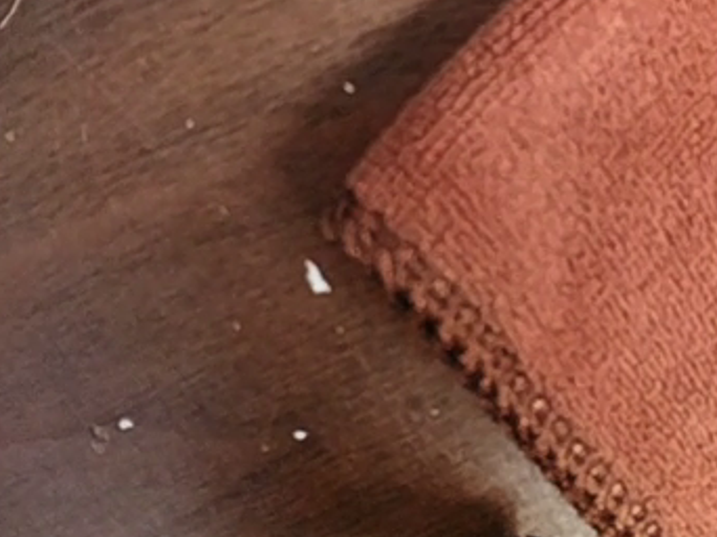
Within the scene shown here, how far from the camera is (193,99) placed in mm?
85

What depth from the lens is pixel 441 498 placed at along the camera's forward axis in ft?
0.313

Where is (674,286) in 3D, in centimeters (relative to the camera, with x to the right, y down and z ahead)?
(4.2, 0.3, 8.9)

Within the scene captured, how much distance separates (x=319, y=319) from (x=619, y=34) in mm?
53

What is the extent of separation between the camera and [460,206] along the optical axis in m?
0.086

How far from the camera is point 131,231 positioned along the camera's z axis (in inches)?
3.49

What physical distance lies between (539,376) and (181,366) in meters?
0.047

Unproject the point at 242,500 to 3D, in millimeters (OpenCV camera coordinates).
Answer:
(-17, 32, 96)

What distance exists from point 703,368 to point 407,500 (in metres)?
0.045

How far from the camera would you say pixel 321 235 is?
0.088m

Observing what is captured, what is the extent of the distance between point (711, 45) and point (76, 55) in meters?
0.085

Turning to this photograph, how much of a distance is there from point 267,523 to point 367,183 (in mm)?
50

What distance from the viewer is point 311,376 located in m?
0.092

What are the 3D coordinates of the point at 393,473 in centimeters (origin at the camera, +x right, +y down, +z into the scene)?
(0.4, 2.8, 9.5)

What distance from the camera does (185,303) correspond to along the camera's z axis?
3.56 inches

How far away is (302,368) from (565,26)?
0.181ft

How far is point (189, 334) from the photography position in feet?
0.299

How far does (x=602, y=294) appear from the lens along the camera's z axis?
3.50 inches
